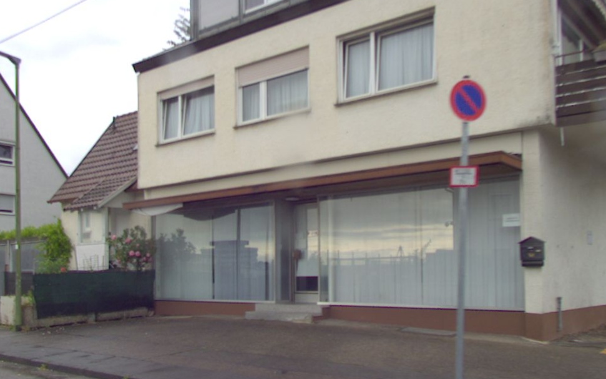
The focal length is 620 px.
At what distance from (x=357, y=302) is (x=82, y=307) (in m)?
6.62

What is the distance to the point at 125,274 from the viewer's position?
1849cm

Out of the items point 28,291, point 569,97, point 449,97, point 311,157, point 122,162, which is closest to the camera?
point 449,97

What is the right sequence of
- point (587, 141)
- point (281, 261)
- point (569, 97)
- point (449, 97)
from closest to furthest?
point (449, 97) < point (569, 97) < point (587, 141) < point (281, 261)

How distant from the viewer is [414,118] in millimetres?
11994

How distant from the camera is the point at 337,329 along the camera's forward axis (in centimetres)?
1205

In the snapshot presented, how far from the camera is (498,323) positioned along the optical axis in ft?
36.0

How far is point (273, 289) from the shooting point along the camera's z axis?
14.1 meters

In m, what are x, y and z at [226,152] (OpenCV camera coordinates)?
(-1.84, -0.84, 14.78)

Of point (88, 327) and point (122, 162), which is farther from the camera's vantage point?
point (122, 162)

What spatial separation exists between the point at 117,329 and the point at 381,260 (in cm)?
586

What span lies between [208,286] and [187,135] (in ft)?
12.6

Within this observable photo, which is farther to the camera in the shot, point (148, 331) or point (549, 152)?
point (148, 331)

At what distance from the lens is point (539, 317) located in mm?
10744

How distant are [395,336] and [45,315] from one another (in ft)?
26.1

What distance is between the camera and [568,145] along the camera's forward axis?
1217 cm

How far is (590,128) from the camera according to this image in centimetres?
1124

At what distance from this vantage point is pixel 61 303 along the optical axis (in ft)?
45.6

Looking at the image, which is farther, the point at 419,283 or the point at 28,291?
the point at 28,291

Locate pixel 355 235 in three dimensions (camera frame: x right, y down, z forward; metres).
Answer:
(1.07, 0.95, 13.18)

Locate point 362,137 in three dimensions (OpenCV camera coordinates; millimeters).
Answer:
(1134, -975, 12575)

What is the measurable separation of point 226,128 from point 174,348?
6.10 m

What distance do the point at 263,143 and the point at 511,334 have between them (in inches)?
255
